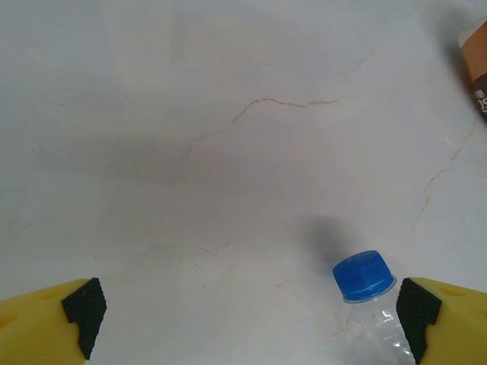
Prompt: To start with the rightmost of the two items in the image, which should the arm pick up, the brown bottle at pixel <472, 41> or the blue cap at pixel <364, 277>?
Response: the brown bottle

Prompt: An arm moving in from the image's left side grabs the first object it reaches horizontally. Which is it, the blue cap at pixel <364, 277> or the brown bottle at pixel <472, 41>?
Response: the blue cap

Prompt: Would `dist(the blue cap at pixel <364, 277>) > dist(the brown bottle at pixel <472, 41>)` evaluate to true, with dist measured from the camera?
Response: no

